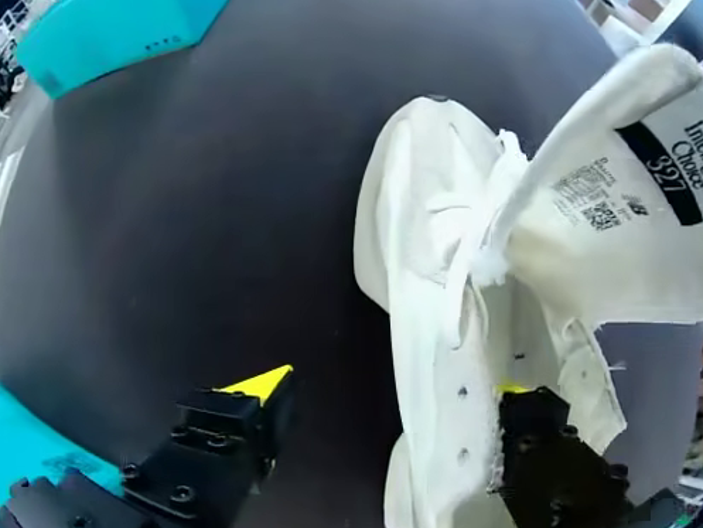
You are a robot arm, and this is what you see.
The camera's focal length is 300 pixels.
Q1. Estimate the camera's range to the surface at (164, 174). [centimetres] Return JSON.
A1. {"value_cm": 19.5}

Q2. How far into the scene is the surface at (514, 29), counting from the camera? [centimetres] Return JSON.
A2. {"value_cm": 25.4}

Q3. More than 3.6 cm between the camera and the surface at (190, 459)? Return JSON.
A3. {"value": true}

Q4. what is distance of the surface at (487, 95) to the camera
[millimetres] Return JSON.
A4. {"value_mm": 220}

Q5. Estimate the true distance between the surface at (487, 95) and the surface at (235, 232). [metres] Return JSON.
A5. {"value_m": 0.240}

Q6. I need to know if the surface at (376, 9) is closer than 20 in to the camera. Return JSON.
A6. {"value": true}

